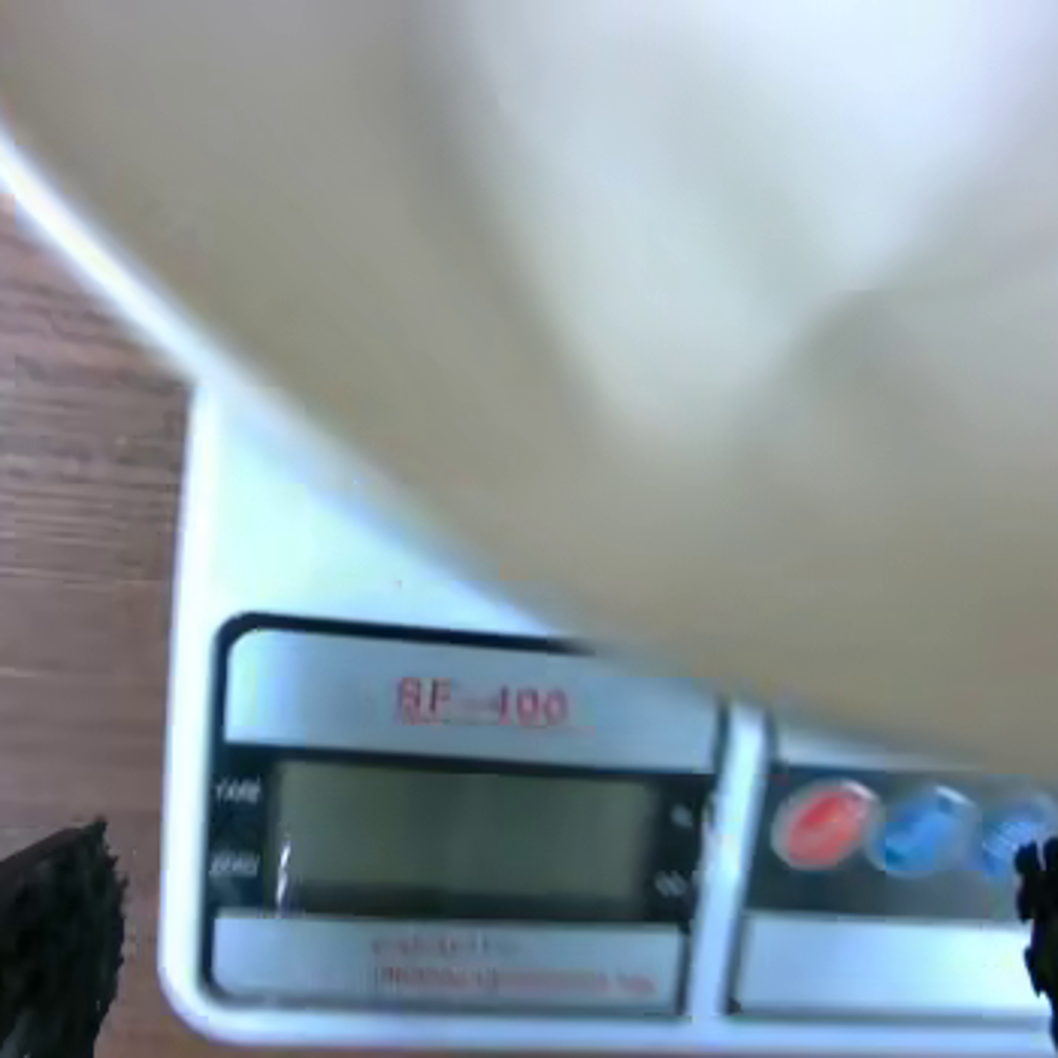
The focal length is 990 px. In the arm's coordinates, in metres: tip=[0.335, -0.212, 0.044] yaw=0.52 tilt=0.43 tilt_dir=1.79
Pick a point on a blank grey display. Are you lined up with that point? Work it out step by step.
Blank grey display: at (376, 826)
Going straight down, the gripper lands at: (553, 785)
Gap right in the picture ≈ -0.023 m
Gap up in the picture ≈ -0.005 m
Picture right, in the arm's axes = (cos(yaw), sin(yaw)) = (cos(0.52), sin(0.52)) = (0.868, 0.497)
Picture up, in the arm's axes = (-sin(yaw), cos(yaw)) = (-0.497, 0.868)
Move = gap right × picture right + gap up × picture up = -0.023 × (0.868, 0.497) + (-0.005) × (-0.497, 0.868) = (-0.017, -0.016) m
Target = tip + move = (0.335, -0.212) + (-0.017, -0.016) = (0.318, -0.228) m
Distance to move = √((-0.017)² + (-0.016)²) = 0.023 m
Lined up (within 0.02 m)? 0.023 ≥ 0.02, so no
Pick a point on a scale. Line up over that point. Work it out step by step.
Scale: at (524, 850)
Going straight down, the gripper lands at: (553, 785)
Gap right in the picture ≈ -0.003 m
Gap up in the picture ≈ -0.010 m
Picture right, in the arm's axes = (cos(yaw), sin(yaw)) = (cos(0.52), sin(0.52)) = (0.868, 0.497)
Picture up, in the arm's axes = (-sin(yaw), cos(yaw)) = (-0.497, 0.868)
Move = gap right × picture right + gap up × picture up = -0.003 × (0.868, 0.497) + (-0.010) × (-0.497, 0.868) = (0.002, -0.010) m
Target = tip + move = (0.335, -0.212) + (0.002, -0.010) = (0.337, -0.222) m
Distance to move = √(0.002² + (-0.010)²) = 0.010 m
Lined up already (within 0.02 m)? 0.010 < 0.02, so yes
